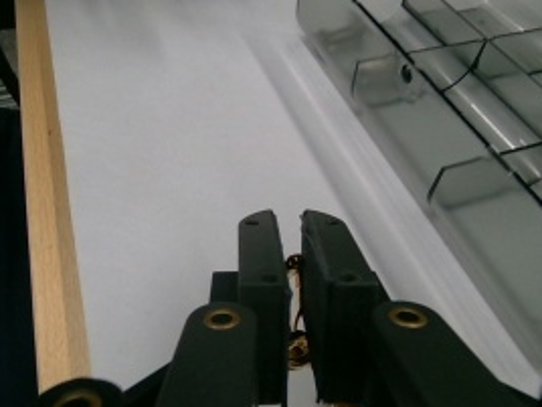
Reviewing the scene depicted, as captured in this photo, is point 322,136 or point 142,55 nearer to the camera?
point 322,136

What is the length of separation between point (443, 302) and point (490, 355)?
0.063ft

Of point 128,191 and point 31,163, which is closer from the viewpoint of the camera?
point 128,191

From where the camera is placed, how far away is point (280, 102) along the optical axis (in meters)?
0.194

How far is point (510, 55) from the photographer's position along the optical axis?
0.198 metres

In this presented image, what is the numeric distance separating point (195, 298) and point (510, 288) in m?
0.090

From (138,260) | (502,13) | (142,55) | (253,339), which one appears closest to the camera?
(253,339)

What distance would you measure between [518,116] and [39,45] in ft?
0.760

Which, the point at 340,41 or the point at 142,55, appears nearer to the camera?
the point at 340,41

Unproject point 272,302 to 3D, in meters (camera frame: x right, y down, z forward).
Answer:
(0.000, 0.017, 0.075)

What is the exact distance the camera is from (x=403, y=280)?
0.466ft

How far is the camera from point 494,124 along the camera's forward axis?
0.187 meters

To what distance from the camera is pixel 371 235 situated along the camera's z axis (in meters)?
0.152

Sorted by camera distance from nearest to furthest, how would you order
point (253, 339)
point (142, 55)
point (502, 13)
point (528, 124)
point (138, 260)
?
point (253, 339)
point (138, 260)
point (528, 124)
point (142, 55)
point (502, 13)

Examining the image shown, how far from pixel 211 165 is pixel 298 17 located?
0.096 meters

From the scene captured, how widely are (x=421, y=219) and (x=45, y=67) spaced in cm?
18.7

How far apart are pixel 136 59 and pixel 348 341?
17.8cm

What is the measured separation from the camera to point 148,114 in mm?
184

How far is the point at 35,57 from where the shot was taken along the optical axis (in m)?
0.224

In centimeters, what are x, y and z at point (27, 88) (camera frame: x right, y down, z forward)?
(-12.0, -5.7, 21.2)

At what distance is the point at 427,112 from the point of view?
0.139 metres

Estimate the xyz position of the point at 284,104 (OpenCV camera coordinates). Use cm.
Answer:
(0.5, -4.3, 19.3)

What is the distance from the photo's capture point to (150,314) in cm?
12.9
